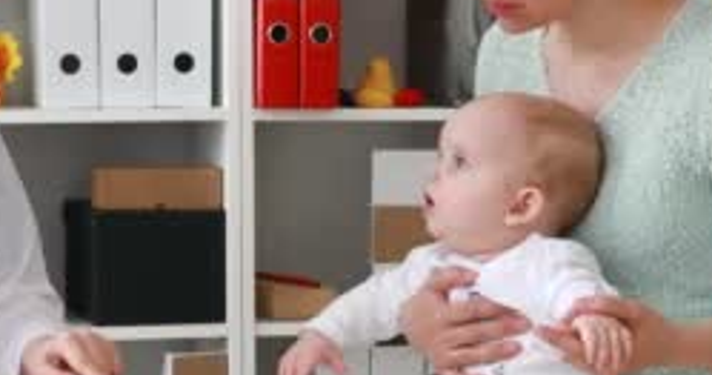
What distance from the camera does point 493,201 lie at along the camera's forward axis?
81.6 inches

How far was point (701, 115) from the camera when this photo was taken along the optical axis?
80.6 inches

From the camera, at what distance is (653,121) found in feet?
6.83

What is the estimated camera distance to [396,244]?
11.5 ft

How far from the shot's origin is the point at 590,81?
2187 mm

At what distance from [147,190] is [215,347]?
292mm

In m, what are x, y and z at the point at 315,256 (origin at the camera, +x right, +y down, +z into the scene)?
(-0.07, 0.12, 3.83)

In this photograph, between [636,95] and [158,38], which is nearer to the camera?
[636,95]

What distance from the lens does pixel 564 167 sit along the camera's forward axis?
82.0 inches

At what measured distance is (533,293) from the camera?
2.01 meters

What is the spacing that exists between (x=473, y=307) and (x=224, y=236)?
1433 mm

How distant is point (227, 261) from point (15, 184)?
125 cm

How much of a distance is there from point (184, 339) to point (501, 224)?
1566 millimetres

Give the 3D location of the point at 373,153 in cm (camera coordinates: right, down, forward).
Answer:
(3, -6, 359)

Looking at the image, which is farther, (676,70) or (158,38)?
(158,38)

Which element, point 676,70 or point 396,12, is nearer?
point 676,70

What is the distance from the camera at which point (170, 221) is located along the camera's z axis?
3407mm

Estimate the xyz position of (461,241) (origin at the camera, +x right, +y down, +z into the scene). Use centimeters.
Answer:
(10, 5, 210)

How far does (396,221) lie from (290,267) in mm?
381

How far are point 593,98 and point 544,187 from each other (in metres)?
0.14

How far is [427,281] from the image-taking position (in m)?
2.09
